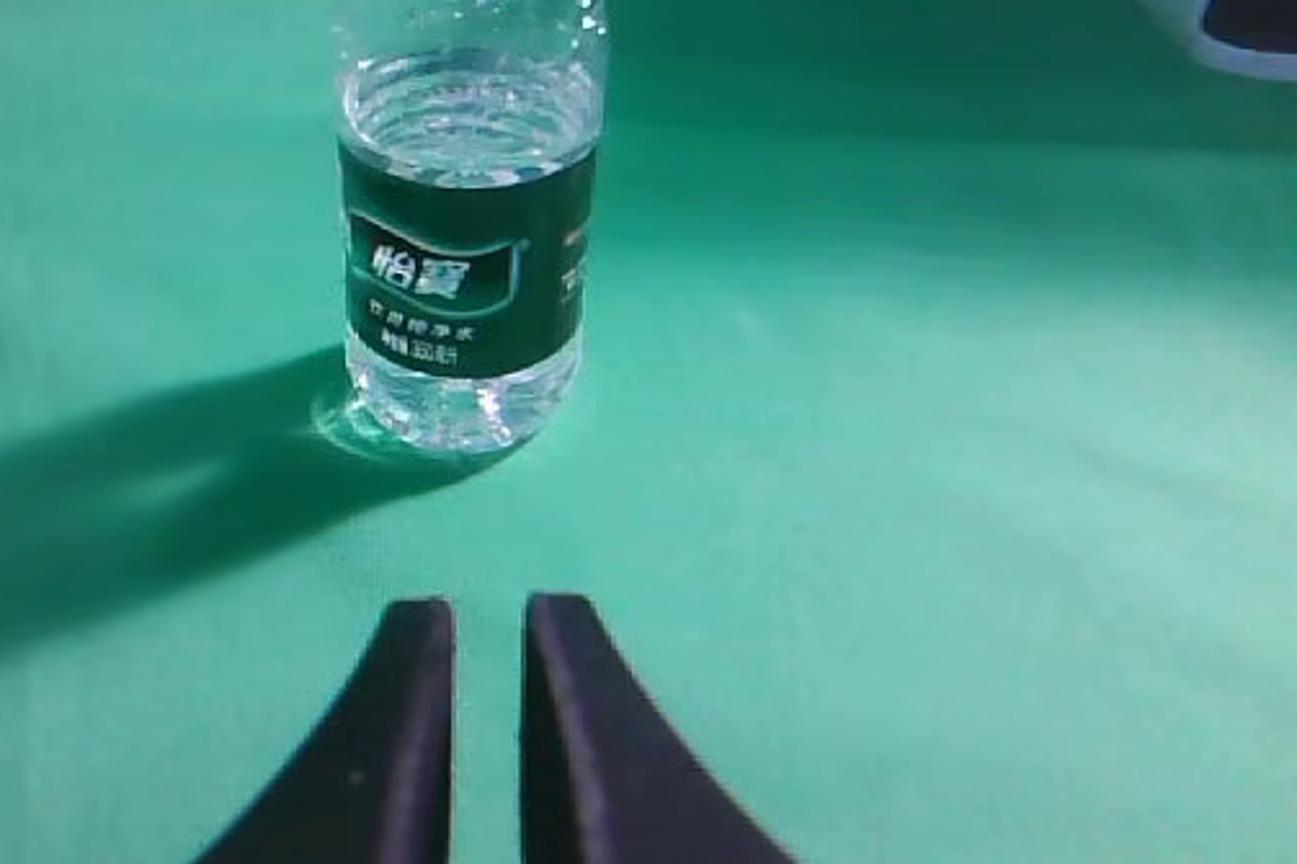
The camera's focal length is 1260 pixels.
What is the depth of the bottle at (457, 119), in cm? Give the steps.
True size ≈ 5.8 cm
Edge pixels: (337, 115), (602, 125)
Size in the image = √((602 − 337)² + (125 − 115)²) = 265 px
Distance = focal length × true size ÷ size in the image = 1260 × 5.8 ÷ 265 = 27.6 cm
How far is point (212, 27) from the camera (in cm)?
50.8
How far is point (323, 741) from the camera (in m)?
0.089
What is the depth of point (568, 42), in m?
0.260
